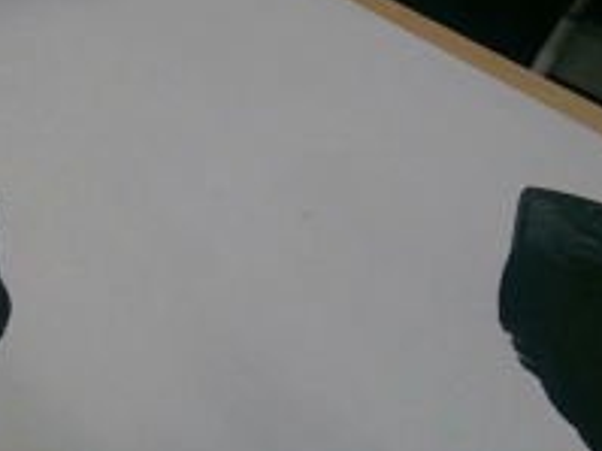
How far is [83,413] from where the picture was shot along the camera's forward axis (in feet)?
0.586

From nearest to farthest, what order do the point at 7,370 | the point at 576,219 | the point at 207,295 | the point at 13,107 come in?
the point at 576,219, the point at 7,370, the point at 207,295, the point at 13,107

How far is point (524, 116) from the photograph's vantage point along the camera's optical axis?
0.411 metres

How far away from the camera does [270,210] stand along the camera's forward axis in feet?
0.887

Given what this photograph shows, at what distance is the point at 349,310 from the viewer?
24.5cm

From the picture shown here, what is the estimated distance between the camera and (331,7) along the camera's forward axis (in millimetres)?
451

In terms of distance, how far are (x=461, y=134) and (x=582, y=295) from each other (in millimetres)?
295

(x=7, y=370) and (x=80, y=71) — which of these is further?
(x=80, y=71)

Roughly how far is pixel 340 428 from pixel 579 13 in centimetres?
151.6

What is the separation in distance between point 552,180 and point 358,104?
10.6 cm

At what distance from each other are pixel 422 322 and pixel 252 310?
2.56 inches

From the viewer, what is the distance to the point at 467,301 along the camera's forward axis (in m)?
0.270

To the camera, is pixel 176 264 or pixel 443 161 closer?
pixel 176 264

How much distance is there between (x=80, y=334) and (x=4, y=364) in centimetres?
2.4

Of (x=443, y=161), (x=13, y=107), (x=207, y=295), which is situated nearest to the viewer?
(x=207, y=295)

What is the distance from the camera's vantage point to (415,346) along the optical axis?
0.243 m

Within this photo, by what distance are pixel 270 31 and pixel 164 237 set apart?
19.9 centimetres

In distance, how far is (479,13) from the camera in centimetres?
161.2

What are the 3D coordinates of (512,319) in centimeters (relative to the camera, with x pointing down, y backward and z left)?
(1.3, -9.7, -2.8)

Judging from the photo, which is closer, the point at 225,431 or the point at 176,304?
the point at 225,431

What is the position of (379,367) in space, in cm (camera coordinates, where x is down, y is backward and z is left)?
(4.7, -23.0, -2.5)

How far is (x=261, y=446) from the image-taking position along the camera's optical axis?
0.192 meters

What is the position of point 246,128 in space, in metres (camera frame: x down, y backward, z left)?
(-0.046, -0.308, 0.026)
